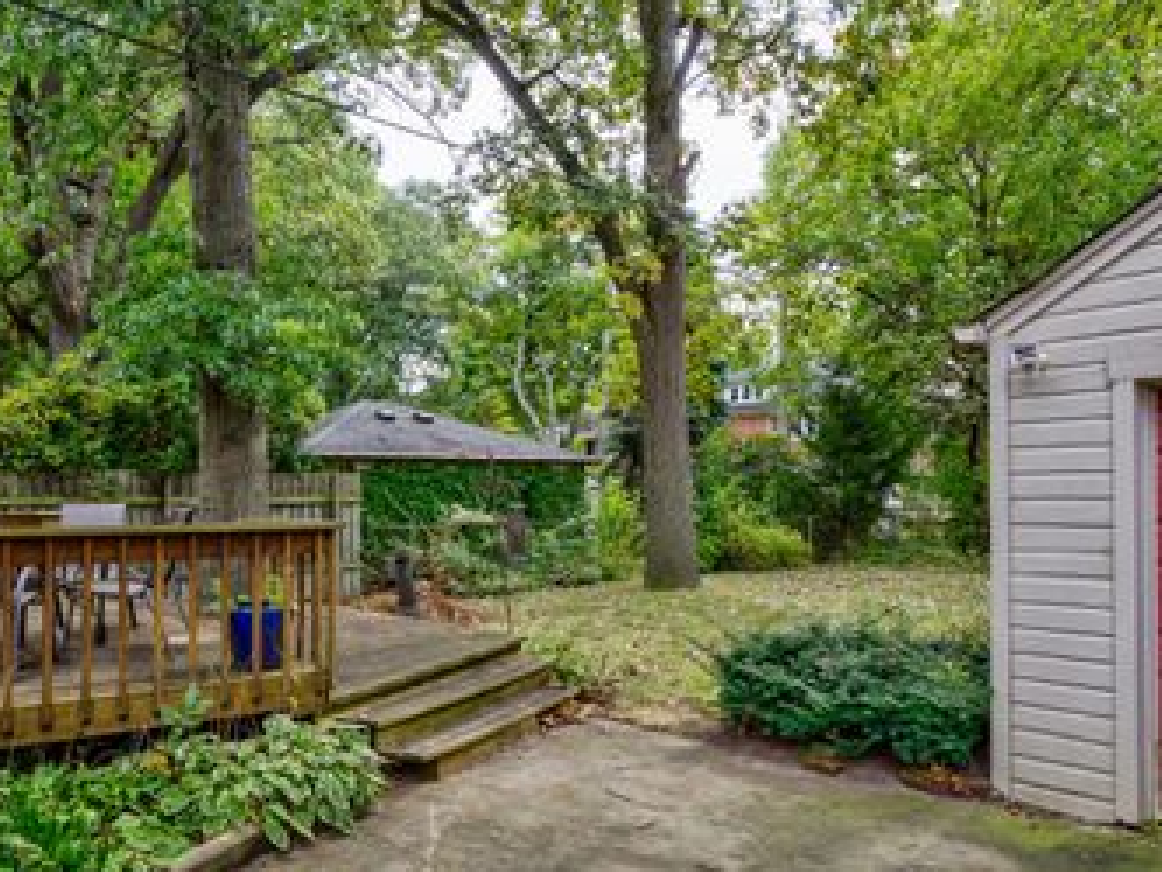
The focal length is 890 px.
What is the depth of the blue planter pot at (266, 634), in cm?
469.9
